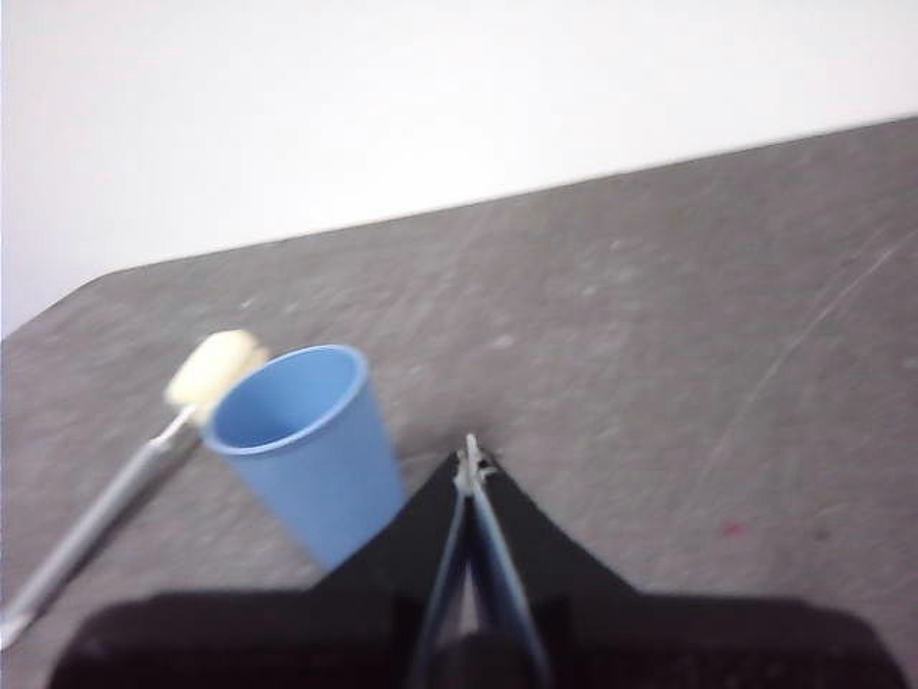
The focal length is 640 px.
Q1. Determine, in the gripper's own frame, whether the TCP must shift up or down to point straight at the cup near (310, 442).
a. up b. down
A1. b

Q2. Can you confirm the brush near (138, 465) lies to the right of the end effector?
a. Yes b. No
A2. b

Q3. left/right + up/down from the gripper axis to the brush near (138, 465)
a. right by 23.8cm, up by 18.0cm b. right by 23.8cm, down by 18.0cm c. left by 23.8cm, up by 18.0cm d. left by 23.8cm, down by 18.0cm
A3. d

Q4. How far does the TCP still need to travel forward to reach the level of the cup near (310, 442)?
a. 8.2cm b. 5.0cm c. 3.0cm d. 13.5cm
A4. d

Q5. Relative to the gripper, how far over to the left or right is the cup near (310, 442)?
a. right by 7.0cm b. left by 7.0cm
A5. b

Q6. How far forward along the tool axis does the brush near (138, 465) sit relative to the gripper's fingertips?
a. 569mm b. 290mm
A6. b

